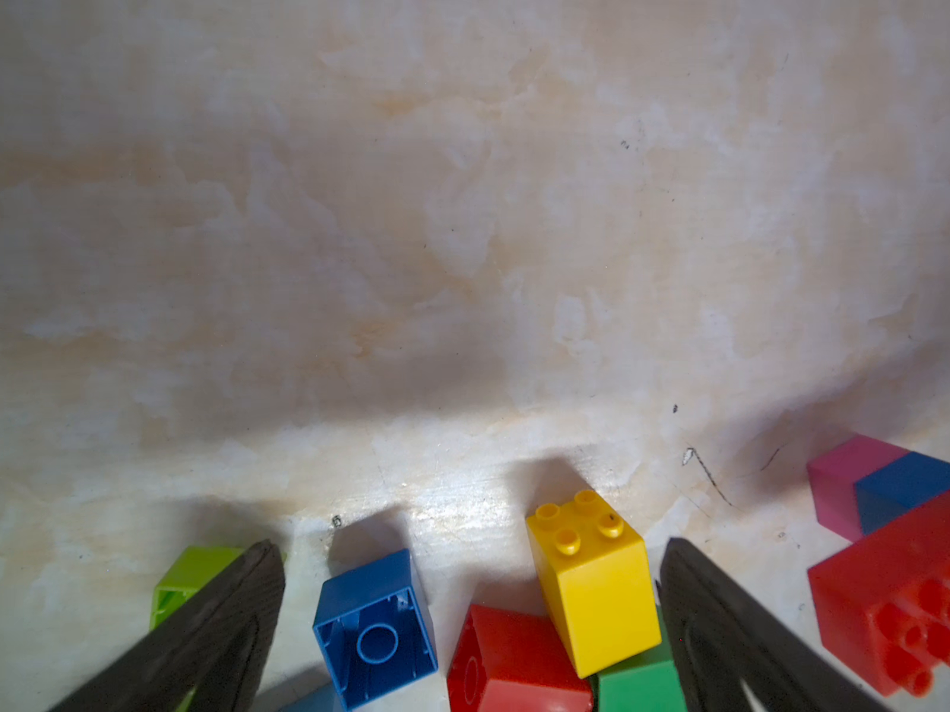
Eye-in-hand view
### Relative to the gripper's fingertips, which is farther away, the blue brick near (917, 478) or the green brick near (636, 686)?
The blue brick

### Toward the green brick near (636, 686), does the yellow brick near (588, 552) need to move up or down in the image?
Down

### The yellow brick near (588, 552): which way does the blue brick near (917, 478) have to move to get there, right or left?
Left

